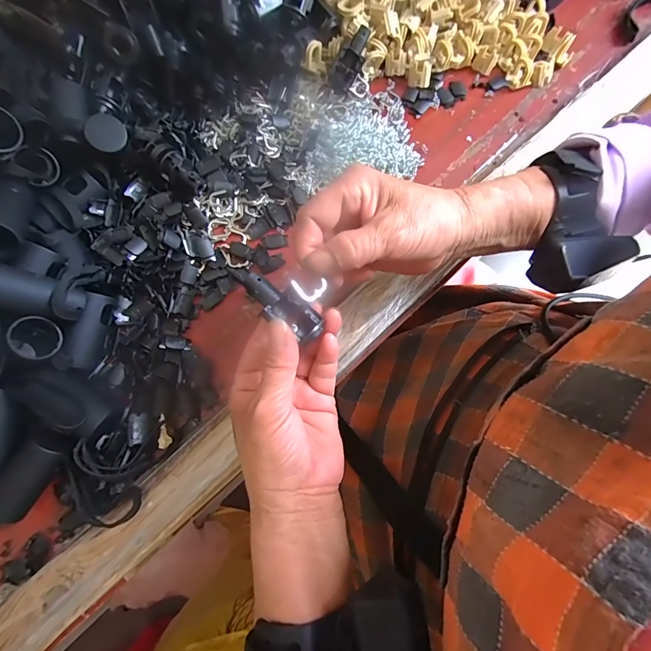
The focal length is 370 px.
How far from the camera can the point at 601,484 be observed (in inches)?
5.22

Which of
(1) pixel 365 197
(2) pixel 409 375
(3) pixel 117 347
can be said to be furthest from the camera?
(2) pixel 409 375

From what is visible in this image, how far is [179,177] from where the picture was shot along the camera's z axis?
0.314 m

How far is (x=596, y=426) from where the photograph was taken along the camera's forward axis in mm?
142

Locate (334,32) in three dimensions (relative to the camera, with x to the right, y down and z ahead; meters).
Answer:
(0.009, -0.290, 0.366)

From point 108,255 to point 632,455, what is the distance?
359 millimetres

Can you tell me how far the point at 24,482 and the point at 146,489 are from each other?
83 millimetres

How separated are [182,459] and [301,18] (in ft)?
1.335

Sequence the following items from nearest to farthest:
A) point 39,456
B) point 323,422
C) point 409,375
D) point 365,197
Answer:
point 365,197
point 323,422
point 39,456
point 409,375

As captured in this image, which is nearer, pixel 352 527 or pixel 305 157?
pixel 352 527

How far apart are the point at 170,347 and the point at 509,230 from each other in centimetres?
26.8

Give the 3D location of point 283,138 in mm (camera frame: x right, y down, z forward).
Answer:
(-41, -182, 361)

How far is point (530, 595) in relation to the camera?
119 millimetres

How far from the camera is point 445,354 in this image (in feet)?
1.068

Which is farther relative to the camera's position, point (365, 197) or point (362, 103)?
point (362, 103)

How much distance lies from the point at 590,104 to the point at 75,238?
496 millimetres

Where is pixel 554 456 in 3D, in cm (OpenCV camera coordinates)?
(9.3, 5.3, 15.0)

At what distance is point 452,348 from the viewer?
325mm

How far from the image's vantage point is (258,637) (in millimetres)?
178

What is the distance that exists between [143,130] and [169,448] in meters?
0.279

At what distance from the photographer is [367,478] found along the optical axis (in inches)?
12.00

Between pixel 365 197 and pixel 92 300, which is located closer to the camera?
pixel 365 197

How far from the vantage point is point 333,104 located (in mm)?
377
